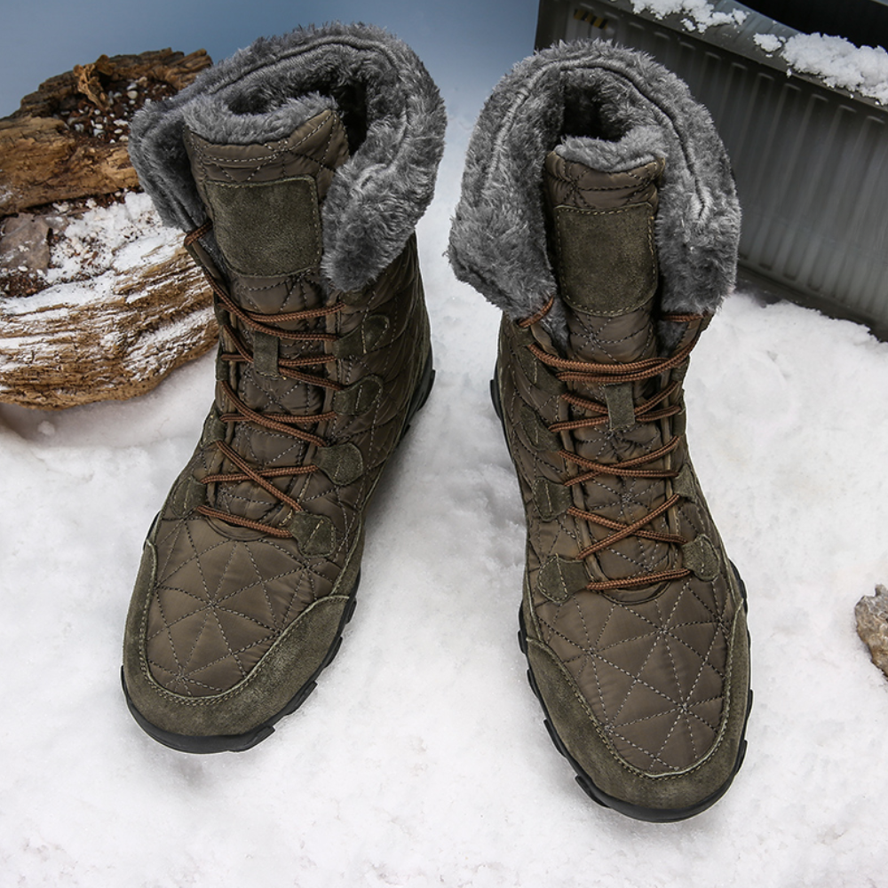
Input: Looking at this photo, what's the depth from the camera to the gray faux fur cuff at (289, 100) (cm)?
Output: 48.4 centimeters
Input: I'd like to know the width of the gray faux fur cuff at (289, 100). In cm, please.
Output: 12.0 centimeters
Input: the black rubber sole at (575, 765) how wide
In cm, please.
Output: 9.3 centimeters
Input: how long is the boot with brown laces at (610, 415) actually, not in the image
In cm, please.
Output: 31.2 centimeters
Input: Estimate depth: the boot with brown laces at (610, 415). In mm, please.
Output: 503 millimeters
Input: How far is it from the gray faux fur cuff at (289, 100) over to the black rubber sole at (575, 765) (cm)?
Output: 29.1 centimeters
